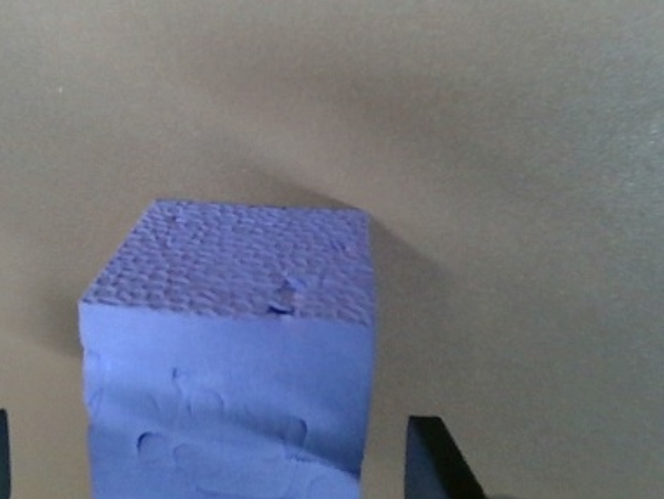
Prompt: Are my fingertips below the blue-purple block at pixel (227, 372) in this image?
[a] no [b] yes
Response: b

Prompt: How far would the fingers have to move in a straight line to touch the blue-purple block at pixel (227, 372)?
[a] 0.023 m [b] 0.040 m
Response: b

